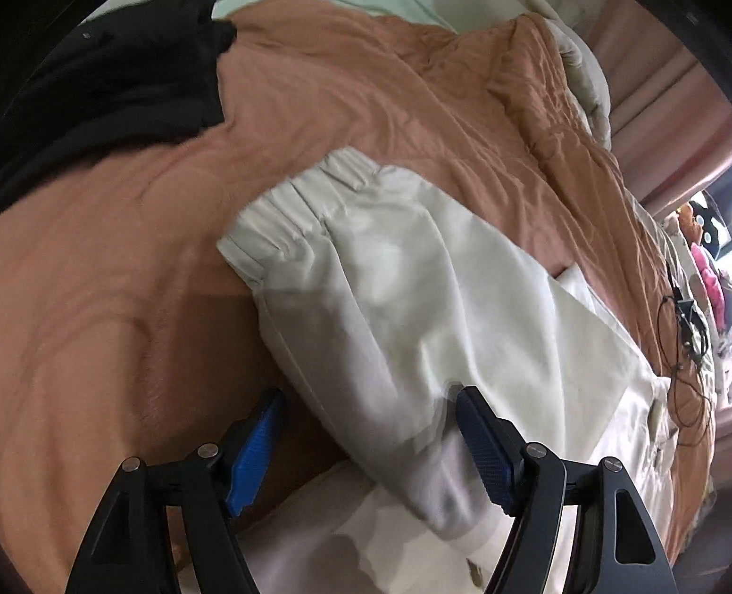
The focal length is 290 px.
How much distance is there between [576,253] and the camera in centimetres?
31.4

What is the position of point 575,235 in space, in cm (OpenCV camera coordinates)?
(30.1, -9.6, 33.5)

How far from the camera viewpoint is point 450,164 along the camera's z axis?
0.865 ft

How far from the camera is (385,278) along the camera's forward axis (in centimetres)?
12.7

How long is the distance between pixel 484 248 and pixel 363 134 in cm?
15.2

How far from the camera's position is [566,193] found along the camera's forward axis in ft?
1.22

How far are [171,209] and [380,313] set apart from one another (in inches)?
4.86

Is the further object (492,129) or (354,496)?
(492,129)

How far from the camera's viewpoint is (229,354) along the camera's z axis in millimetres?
107

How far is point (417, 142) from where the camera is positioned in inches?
10.21

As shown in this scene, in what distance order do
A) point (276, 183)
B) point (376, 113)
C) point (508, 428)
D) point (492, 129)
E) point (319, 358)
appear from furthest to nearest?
1. point (492, 129)
2. point (376, 113)
3. point (276, 183)
4. point (319, 358)
5. point (508, 428)

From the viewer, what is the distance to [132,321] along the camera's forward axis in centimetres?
9.4

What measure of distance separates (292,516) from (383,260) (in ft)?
0.38

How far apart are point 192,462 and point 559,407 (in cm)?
16.4

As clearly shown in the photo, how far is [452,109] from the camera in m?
0.35

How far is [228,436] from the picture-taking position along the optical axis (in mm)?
73

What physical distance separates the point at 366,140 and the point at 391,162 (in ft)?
0.11

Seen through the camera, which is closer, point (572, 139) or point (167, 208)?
point (167, 208)

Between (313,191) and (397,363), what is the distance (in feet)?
0.31

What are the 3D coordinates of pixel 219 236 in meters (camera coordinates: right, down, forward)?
(-0.072, -0.031, 0.129)

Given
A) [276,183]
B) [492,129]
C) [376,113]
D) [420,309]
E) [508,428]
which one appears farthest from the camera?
[492,129]

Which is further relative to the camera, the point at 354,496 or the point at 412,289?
the point at 412,289

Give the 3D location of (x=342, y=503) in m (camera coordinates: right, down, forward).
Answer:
(-0.009, 0.078, 0.089)
